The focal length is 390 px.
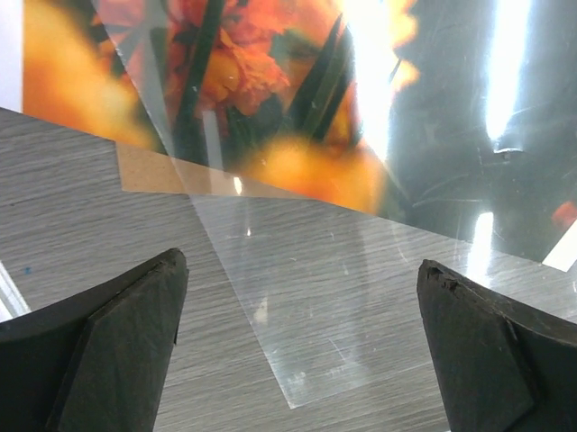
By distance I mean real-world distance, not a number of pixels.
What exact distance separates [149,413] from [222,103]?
11.5 centimetres

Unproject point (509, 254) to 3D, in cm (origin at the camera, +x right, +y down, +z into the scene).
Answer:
(12.4, 2.1, 21.0)

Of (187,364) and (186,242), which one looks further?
(187,364)

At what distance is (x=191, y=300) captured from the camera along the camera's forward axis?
0.21m

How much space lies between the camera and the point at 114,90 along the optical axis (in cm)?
15.8

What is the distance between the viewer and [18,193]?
0.581ft

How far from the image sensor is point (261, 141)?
0.17 m

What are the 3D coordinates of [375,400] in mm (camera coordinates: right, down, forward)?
(57, 120, 249)

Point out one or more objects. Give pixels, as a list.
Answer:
- loose clear pane (316,306)

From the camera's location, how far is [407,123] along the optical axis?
0.560ft

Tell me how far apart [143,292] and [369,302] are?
13.9 cm

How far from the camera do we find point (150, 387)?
117 mm

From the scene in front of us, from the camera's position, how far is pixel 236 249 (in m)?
0.20

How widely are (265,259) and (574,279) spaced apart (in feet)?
0.61

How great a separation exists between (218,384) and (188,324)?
0.154ft

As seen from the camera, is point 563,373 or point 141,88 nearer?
point 563,373

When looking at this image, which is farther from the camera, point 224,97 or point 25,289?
point 25,289

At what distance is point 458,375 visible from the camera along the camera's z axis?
106 mm
